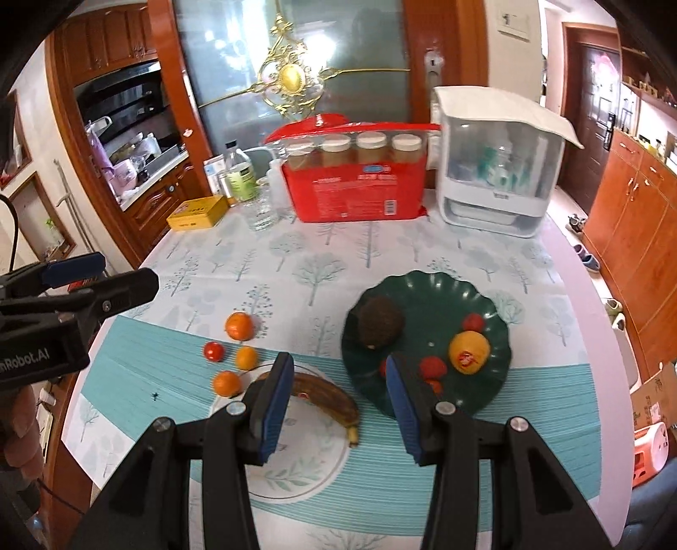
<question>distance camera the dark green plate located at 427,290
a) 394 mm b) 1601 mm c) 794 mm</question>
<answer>a) 394 mm</answer>
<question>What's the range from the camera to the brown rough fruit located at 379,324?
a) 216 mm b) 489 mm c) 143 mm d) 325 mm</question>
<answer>d) 325 mm</answer>
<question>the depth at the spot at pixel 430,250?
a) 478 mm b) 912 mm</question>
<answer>a) 478 mm</answer>
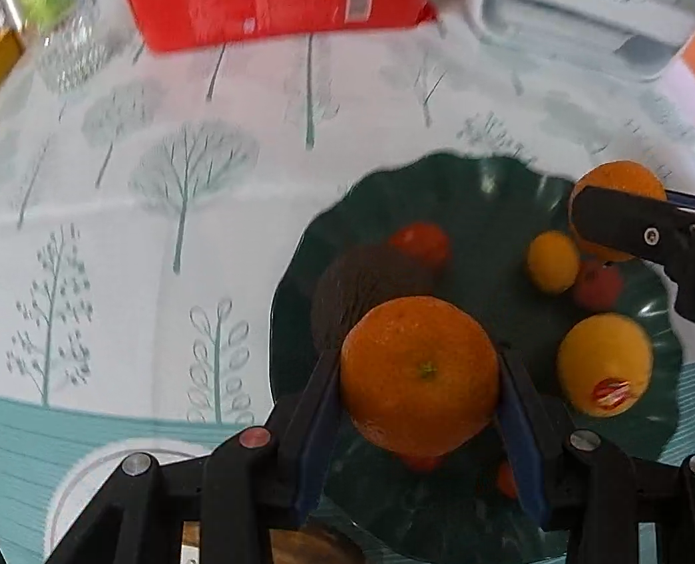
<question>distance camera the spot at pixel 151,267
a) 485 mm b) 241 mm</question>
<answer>b) 241 mm</answer>
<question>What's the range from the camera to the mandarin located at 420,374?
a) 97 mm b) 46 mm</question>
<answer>a) 97 mm</answer>
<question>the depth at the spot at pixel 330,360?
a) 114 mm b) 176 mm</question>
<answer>a) 114 mm</answer>
